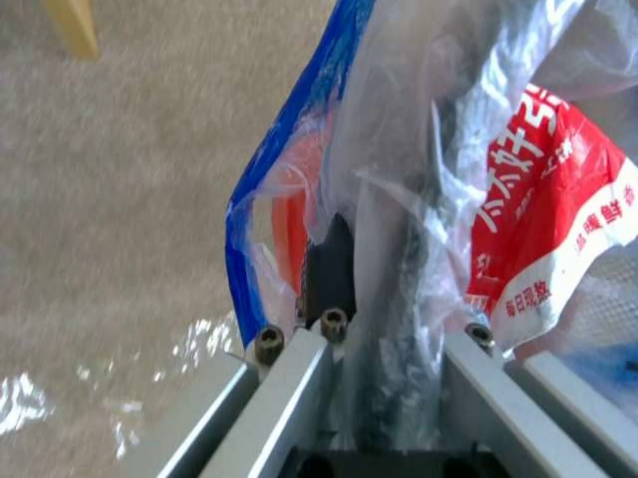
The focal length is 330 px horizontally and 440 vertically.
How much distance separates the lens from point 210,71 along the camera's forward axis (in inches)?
18.82

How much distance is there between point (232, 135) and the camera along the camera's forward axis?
48.9 centimetres

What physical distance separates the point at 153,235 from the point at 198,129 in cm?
13.0

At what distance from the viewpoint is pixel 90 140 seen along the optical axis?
42.1 centimetres

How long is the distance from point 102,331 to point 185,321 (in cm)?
10.3

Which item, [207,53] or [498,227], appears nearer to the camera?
[498,227]

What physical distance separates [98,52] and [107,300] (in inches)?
9.75

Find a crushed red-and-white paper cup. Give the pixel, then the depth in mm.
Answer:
(545, 219), 133 mm

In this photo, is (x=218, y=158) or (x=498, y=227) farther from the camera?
(x=218, y=158)

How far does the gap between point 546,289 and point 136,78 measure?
49.7 cm

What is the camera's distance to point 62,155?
40.9cm

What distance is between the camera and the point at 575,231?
132mm

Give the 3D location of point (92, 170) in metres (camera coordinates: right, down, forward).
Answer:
(-0.296, -0.066, 0.421)

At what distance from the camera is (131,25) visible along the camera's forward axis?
44.1 centimetres

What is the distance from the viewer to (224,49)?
1.596 feet

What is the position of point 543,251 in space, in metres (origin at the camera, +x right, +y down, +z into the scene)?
(0.094, 0.004, 0.134)

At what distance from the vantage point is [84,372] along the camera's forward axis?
16.29 inches
